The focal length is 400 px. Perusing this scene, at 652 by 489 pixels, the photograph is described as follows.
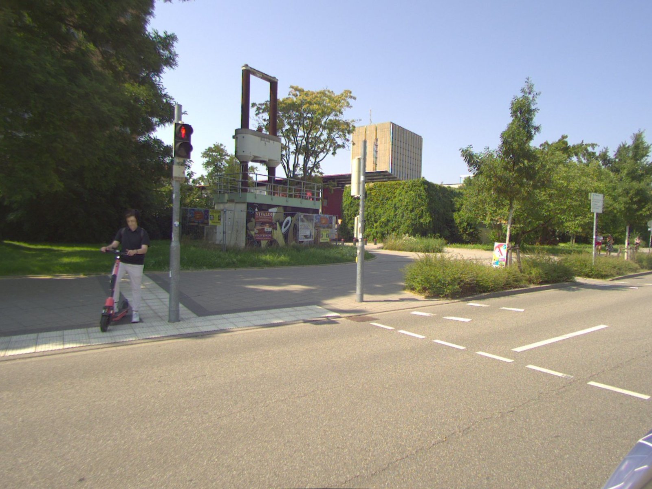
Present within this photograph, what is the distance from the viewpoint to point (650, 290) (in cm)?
1186

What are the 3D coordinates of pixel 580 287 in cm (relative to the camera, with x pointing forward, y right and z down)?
(1251, 786, 127)

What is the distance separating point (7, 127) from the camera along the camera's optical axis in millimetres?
10478

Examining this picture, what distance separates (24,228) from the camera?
64.9 feet

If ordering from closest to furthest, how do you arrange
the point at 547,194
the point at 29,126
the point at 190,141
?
the point at 190,141, the point at 29,126, the point at 547,194

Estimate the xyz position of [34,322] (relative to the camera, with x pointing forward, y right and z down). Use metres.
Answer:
(6.33, -4.54, 1.18)

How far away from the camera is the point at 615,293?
444 inches

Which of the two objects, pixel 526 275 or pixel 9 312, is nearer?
pixel 9 312

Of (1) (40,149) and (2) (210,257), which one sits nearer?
(1) (40,149)

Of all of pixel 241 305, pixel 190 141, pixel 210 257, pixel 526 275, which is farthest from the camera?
pixel 210 257

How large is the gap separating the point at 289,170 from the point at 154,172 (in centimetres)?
3194

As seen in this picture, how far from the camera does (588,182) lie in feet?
90.1

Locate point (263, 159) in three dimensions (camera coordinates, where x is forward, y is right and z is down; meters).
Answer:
(25.64, -3.96, -5.22)

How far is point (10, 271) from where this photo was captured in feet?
34.3

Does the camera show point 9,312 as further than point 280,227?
No

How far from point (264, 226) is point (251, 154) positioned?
910 cm

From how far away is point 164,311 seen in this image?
737 cm

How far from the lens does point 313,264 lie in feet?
49.2

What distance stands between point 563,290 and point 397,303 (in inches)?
231

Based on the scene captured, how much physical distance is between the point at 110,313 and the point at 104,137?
8.72 meters

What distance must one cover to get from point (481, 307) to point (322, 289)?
3.78 meters

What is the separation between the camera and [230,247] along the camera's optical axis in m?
16.5

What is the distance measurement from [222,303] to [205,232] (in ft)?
36.6
